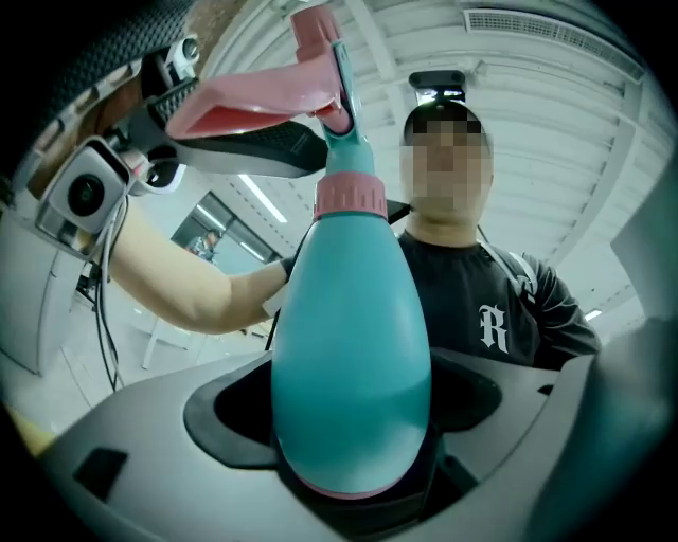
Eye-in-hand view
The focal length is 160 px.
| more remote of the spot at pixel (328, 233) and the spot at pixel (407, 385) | spot at pixel (328, 233) |
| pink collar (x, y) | (349, 195) |
